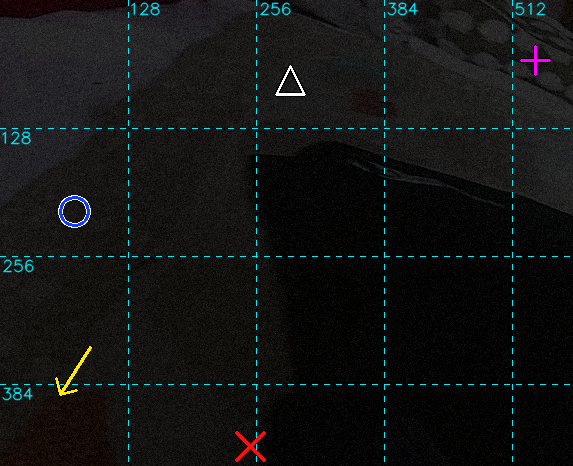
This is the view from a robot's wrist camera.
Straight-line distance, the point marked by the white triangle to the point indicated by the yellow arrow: four hundred nine millimetres.
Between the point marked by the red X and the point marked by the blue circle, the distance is one hundred seventy-six millimetres.
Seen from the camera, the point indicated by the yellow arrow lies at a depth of one hundred ninety millimetres.
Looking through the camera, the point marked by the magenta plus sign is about six hundred fifty-one millimetres away.
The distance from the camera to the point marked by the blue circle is two hundred eighty-two millimetres.
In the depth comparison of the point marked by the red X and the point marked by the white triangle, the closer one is the point marked by the red X.
